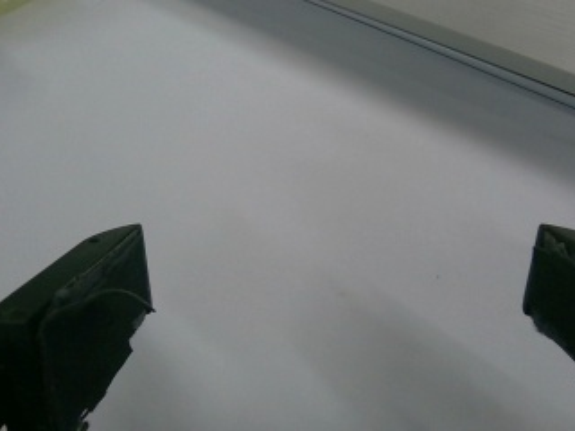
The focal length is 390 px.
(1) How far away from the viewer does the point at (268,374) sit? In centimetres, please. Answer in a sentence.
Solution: It's 13.2 centimetres away.
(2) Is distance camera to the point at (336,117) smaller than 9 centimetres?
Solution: no
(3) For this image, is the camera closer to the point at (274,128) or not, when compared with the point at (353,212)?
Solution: no
